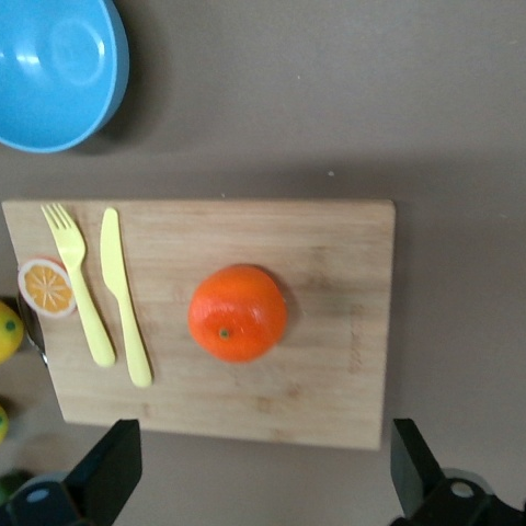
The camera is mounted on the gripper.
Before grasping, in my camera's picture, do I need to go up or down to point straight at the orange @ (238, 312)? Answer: up
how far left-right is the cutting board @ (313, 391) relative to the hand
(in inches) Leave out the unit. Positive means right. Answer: 1.1
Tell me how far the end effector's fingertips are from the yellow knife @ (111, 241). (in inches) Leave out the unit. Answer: 10.1
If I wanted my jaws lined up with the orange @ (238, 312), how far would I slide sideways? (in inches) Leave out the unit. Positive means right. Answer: -1.2
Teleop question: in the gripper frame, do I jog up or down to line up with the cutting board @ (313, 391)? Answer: down
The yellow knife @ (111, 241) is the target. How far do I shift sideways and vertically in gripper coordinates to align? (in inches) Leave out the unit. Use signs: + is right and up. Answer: (-5.7, 2.6)
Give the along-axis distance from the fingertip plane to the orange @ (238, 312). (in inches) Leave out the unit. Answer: 5.7
